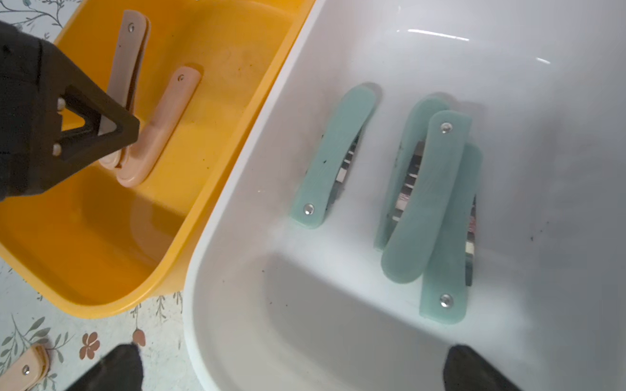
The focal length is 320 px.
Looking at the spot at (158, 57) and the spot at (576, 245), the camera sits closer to the spot at (576, 245).
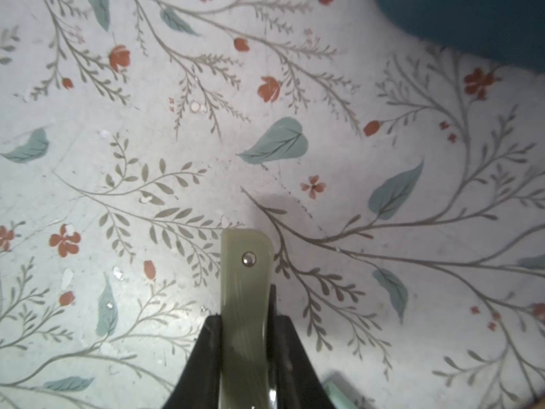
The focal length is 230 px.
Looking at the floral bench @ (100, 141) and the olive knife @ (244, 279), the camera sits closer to the olive knife.
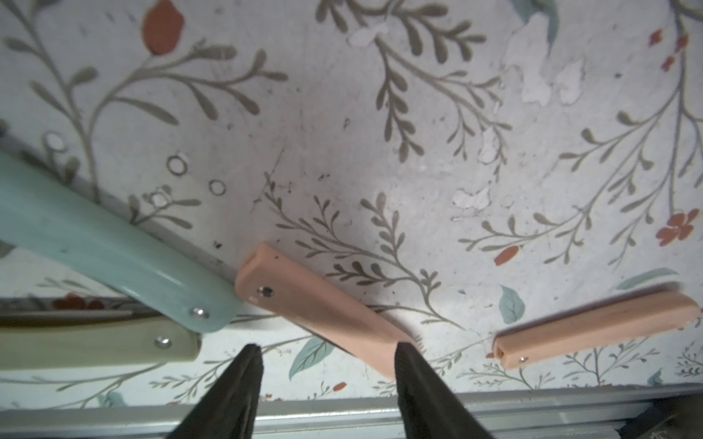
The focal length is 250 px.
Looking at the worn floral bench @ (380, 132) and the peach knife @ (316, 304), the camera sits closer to the worn floral bench.
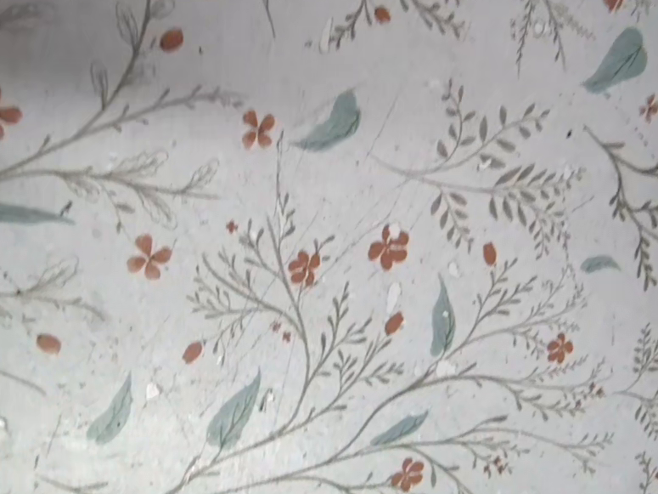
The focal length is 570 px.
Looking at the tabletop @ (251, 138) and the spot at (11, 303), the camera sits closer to the spot at (11, 303).
